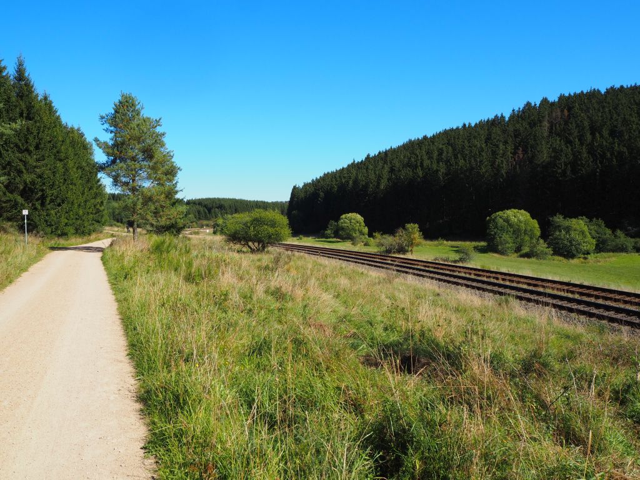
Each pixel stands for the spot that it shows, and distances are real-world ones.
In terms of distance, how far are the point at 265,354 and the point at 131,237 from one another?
24005mm

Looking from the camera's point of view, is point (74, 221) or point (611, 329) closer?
point (611, 329)

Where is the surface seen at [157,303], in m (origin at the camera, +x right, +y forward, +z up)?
(-3.29, 7.24, -1.29)

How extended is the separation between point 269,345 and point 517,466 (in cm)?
368

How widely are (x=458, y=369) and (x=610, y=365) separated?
3018mm

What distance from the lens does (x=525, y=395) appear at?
4062mm

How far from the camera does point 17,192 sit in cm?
2495

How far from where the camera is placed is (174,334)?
548 centimetres

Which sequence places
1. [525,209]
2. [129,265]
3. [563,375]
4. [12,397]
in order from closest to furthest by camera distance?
[12,397] → [563,375] → [129,265] → [525,209]

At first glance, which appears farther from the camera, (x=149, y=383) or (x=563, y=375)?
(x=563, y=375)

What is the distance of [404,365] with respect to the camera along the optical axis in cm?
550

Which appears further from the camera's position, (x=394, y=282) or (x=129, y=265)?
(x=394, y=282)

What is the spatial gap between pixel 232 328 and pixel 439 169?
72175mm

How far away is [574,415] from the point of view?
3.51 m

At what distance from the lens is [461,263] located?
1091 inches

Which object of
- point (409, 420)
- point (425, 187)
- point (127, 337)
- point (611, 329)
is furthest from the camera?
point (425, 187)

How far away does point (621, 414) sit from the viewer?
4.13 m

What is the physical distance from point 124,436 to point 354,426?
7.10 ft

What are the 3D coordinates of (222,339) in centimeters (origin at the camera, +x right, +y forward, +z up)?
(-150, 548, -152)

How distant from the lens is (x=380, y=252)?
3784 cm

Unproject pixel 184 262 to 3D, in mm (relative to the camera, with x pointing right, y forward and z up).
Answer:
(-4673, 12281, -784)

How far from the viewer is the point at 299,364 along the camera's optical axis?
15.4 ft

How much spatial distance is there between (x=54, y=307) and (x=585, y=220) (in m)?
48.5
